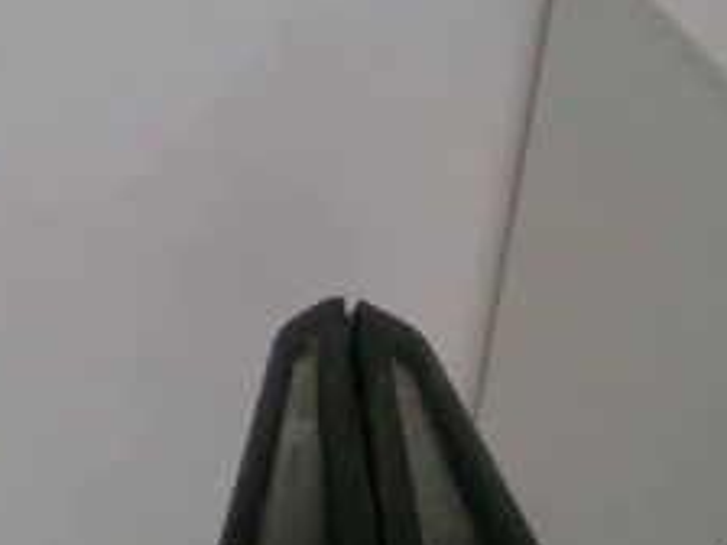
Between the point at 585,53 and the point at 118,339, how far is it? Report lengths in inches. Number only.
12.1
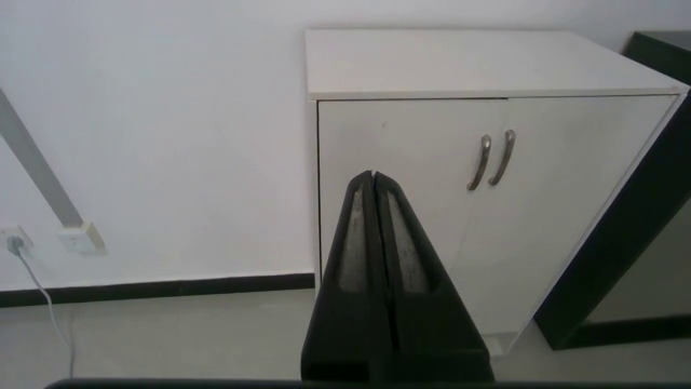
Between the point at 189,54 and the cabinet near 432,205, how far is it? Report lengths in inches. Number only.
19.2
